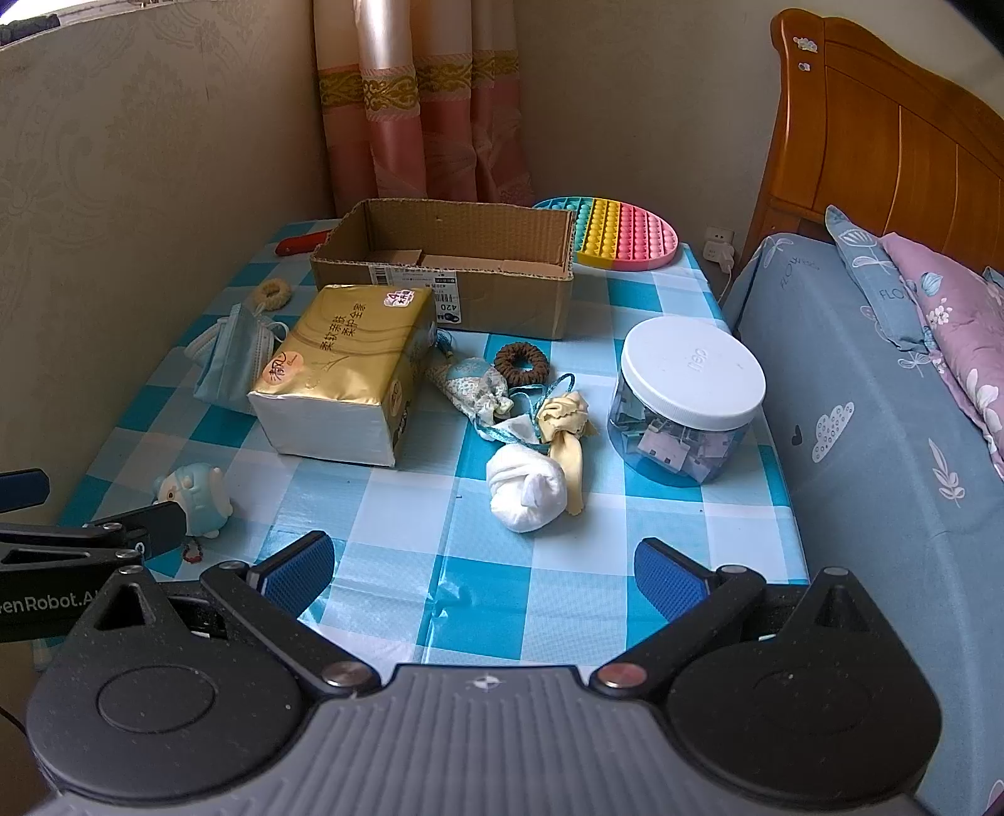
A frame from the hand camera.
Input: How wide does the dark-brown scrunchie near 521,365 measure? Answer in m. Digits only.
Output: 0.043
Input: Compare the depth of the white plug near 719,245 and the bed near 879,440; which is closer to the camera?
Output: bed
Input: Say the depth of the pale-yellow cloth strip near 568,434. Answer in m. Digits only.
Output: 0.300
